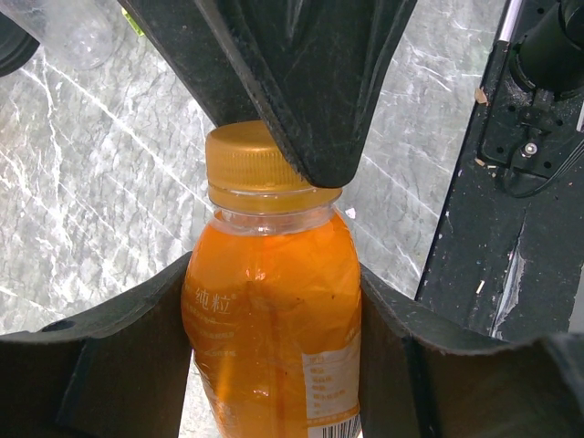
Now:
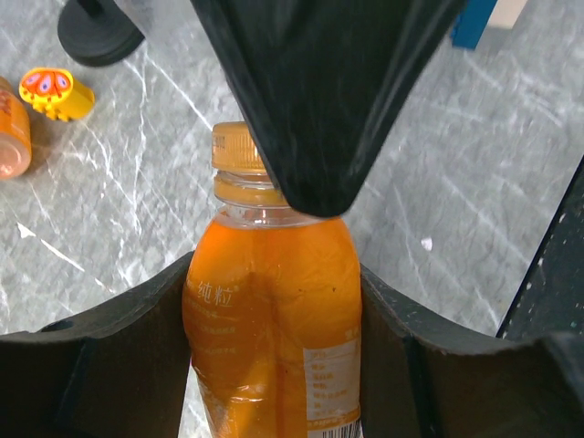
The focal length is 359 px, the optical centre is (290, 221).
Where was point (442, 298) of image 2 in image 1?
[370, 260]
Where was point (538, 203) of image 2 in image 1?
[440, 163]
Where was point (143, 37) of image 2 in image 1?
[38, 43]
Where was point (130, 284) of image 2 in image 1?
[70, 299]
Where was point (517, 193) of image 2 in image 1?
[422, 156]
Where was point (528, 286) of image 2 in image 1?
[440, 236]
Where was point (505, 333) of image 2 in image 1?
[425, 281]
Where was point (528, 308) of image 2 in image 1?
[442, 256]
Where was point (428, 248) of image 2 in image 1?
[352, 217]
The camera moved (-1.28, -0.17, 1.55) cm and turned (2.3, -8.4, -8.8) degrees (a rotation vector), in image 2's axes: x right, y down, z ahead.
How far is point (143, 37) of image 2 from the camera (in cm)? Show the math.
Same point in image 1: (38, 43)
Lens distortion: small
Without the rotation = (38, 43) rotated by (-2.3, 8.4, 8.8) degrees = (139, 45)
Disparity in y = 45 - 37 = 8 px, too small to triangulate
Estimated depth ≈ 38.6 cm
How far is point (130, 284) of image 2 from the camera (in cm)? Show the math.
Same point in image 1: (70, 299)
Lens distortion: small
Without the rotation = (70, 299) rotated by (-2.3, 8.4, 8.8) degrees = (126, 279)
Disparity in y = 279 - 284 = -5 px, too small to triangulate
Estimated depth ≈ 32.3 cm
